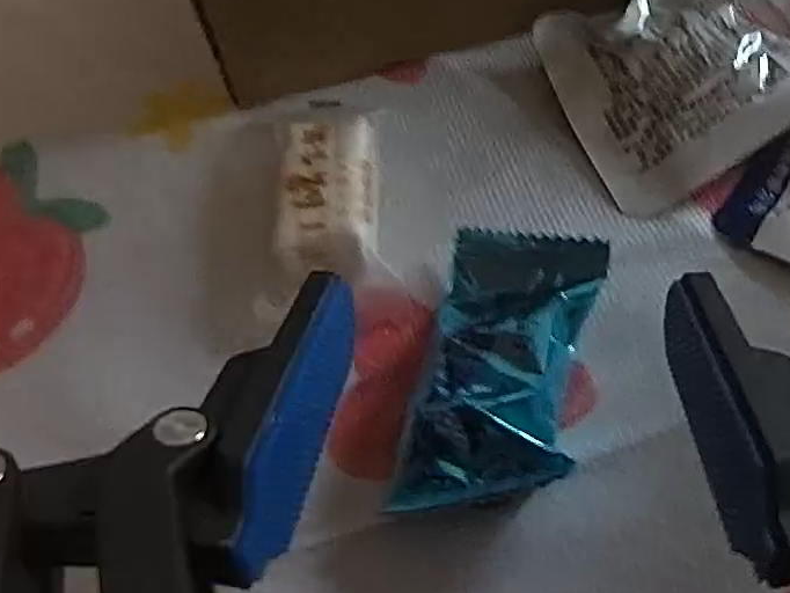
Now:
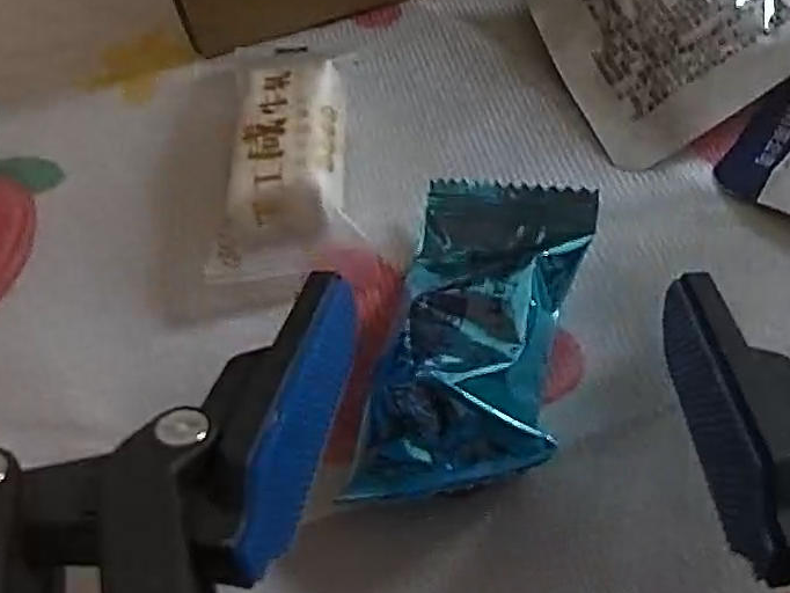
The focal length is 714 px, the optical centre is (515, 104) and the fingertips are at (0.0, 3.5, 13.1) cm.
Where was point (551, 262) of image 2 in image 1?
[568, 302]
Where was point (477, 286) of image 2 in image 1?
[503, 324]
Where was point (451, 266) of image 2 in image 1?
[478, 306]
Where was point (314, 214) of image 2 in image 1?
[354, 260]
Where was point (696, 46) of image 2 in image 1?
[697, 104]
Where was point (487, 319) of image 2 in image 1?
[511, 353]
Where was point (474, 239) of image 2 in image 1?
[498, 281]
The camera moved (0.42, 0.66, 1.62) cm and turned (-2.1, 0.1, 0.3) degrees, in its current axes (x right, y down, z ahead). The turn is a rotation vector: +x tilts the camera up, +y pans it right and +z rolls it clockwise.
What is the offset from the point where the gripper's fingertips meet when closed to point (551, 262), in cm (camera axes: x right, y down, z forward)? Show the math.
In image 1: (568, 302)
Lens distortion: too large to triangulate
Depth by eye ≈ 12.2 cm
Right of the camera = (x - centre x) × depth / focal length = (551 - 515) × 12.2 / 714 = 0.6 cm
Down from the camera = (y - centre y) × depth / focal length = (262 - 104) × 12.2 / 714 = 2.7 cm
From the fingertips = (right, down, depth) - fingertips = (0.6, 2.7, 12.2) - (0.0, 3.5, 13.1) = (0.6, -0.8, -0.9) cm
Would the fingertips close on that exact spot? yes
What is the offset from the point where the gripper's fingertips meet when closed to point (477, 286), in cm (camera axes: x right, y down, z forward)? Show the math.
In image 1: (503, 324)
Lens distortion: small
Without the rotation = (503, 324) rotated by (2.1, -0.1, -0.3) degrees = (503, 296)
Parallax in x = 503 - 477 = 26 px
Pixels from centre = 503 - 515 = -12 px
Depth = (focal length × move right - pixels from centre × move ahead) / parallax = (714 × 0.42 - (-12) × 1.62) / 26 = (299.88 - (-19.44)) / 26 = 319.32 / 26 = 12.3 cm
Right of the camera = (x - centre x) × depth / focal length = (477 - 515) × 12.3 / 714 = -0.7 cm
Down from the camera = (y - centre y) × depth / focal length = (286 - 104) × 12.3 / 714 = 3.1 cm
From the fingertips = (right, down, depth) - fingertips = (-0.7, 3.1, 12.3) - (0.0, 3.5, 13.1) = (-0.7, -0.4, -0.8) cm
Would the fingertips close on that exact spot? yes
